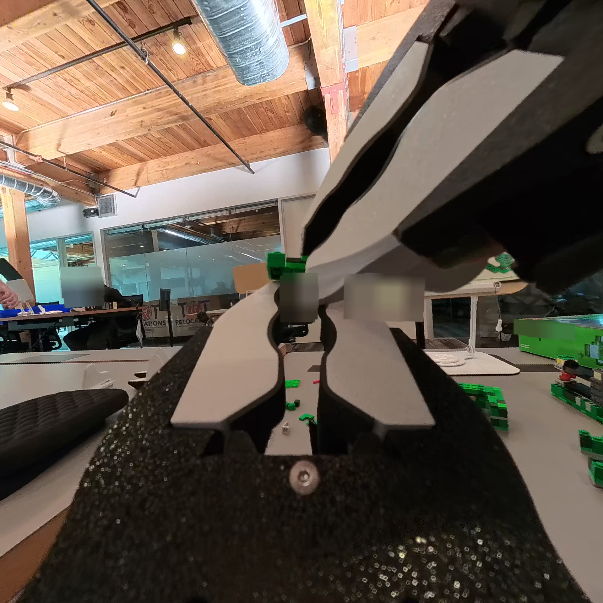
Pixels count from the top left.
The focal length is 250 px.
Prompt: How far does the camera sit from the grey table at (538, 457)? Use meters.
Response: 0.25

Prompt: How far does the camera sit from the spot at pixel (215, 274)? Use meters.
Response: 4.57

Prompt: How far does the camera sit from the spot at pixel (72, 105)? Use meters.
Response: 3.19

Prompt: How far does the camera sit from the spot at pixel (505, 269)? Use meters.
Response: 0.51

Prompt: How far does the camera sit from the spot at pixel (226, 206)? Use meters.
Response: 4.38

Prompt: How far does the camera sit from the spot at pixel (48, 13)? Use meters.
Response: 1.88

